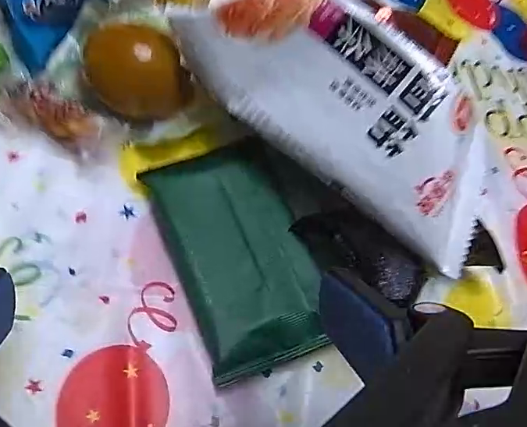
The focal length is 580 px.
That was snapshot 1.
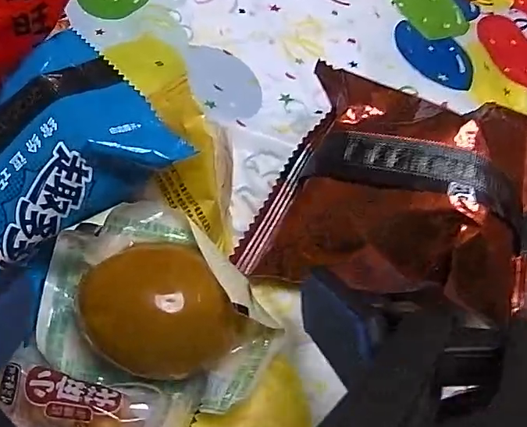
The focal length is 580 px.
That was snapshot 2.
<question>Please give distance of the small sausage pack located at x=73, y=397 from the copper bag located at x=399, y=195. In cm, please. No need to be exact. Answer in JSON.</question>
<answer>{"answer_cm": 11}</answer>
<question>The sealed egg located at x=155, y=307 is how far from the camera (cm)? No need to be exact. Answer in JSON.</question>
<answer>{"answer_cm": 15}</answer>
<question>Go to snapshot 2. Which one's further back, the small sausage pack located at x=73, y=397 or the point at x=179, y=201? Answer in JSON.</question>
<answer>{"answer": "point at x=179, y=201"}</answer>
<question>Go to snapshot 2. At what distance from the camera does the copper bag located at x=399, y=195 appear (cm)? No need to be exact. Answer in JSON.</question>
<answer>{"answer_cm": 17}</answer>
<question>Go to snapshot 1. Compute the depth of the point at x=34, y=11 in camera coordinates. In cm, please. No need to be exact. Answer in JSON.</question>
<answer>{"answer_cm": 21}</answer>
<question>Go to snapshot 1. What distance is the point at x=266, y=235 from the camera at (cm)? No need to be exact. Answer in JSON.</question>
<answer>{"answer_cm": 21}</answer>
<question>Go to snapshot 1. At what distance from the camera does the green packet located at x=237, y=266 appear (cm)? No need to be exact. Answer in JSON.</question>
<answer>{"answer_cm": 20}</answer>
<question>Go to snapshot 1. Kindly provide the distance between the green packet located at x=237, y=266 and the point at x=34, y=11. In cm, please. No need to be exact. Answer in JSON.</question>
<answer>{"answer_cm": 13}</answer>
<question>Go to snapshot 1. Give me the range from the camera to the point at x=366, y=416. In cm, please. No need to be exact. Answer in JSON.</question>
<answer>{"answer_cm": 7}</answer>
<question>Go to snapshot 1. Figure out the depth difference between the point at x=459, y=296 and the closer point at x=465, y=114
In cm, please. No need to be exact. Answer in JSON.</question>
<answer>{"answer_cm": 3}</answer>
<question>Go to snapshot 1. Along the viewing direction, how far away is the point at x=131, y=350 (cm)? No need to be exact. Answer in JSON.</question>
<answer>{"answer_cm": 19}</answer>
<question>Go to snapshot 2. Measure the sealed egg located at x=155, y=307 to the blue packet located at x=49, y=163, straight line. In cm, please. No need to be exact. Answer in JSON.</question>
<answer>{"answer_cm": 5}</answer>
